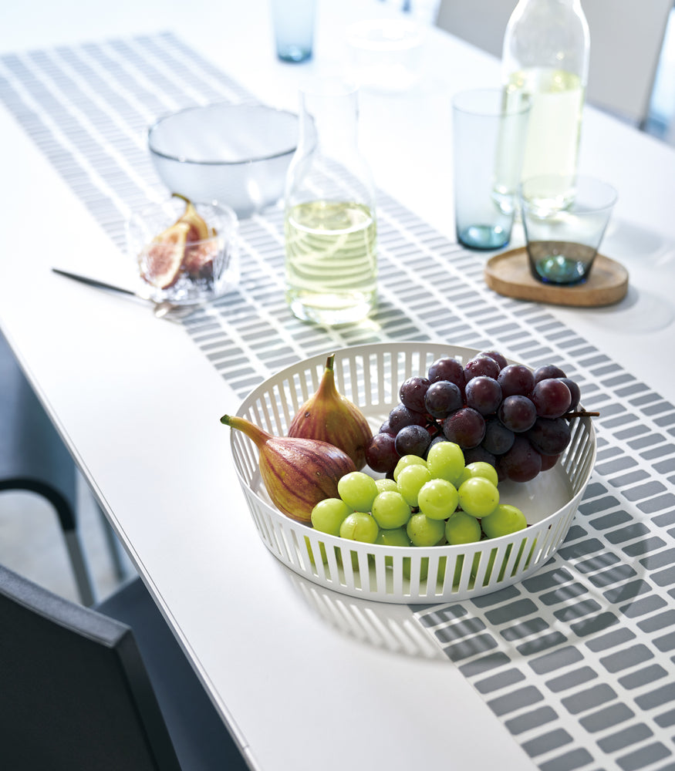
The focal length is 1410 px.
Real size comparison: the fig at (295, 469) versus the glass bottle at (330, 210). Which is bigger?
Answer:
the glass bottle
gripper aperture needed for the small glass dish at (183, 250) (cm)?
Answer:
around 10 cm
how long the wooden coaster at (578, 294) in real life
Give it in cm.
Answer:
around 13 cm
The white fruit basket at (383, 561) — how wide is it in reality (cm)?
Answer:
around 23 cm
